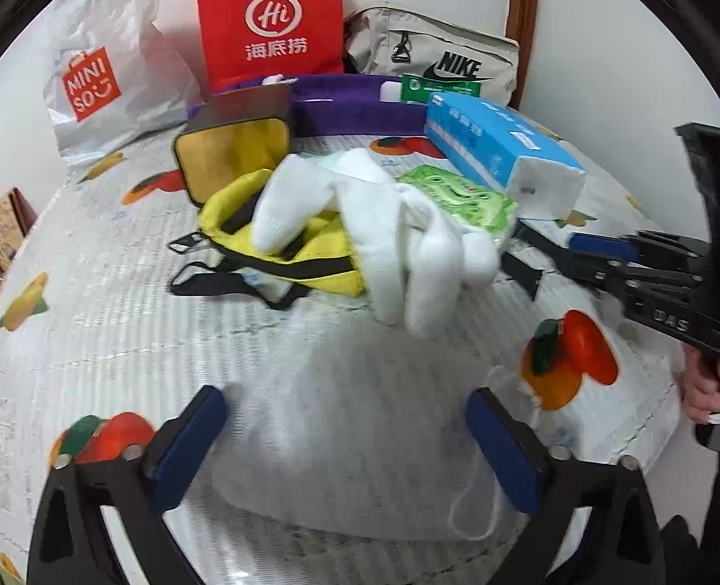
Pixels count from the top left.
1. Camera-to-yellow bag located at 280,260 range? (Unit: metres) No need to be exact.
Close to 0.13 m.
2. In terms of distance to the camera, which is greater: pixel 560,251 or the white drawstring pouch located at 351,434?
Pixel 560,251, it's more distant.
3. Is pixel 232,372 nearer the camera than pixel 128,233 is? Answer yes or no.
Yes.
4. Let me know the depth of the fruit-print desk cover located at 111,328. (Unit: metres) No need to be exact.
The camera is 0.12 m from the fruit-print desk cover located at 111,328.
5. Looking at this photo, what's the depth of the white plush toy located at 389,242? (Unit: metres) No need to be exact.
The camera is 0.11 m from the white plush toy located at 389,242.
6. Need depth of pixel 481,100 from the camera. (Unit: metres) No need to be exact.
It's about 0.24 m away.
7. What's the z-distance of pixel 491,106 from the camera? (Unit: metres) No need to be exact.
Looks like 0.23 m.
